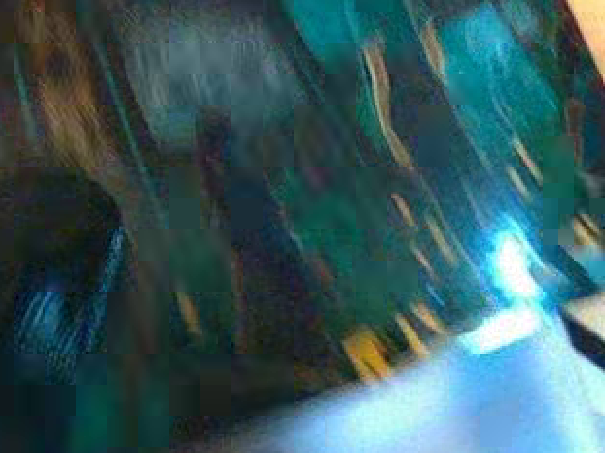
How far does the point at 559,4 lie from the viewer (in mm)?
155

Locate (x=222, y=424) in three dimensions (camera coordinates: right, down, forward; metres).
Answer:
(-0.010, 0.025, 0.103)

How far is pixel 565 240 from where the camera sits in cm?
13.7

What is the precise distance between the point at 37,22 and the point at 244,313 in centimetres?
4.9

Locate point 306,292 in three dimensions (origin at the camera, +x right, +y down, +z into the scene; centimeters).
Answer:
(0.0, 0.9, 11.2)

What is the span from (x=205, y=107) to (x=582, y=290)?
0.071 meters

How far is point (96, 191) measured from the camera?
87 millimetres

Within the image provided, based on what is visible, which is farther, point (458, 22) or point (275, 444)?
point (458, 22)

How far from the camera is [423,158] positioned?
12.7 cm

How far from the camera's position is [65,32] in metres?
0.107

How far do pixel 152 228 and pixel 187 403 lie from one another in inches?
0.88

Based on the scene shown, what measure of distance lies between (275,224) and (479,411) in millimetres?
42

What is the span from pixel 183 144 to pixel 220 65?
0.015 metres

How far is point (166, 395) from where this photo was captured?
0.330 feet

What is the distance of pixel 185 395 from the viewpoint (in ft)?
0.333

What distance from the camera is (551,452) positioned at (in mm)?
129

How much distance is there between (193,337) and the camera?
0.339 ft

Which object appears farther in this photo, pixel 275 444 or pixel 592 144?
pixel 592 144

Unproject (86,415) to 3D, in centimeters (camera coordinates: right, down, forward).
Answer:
(-2.5, 2.2, 9.6)

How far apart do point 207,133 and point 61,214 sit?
0.034 m
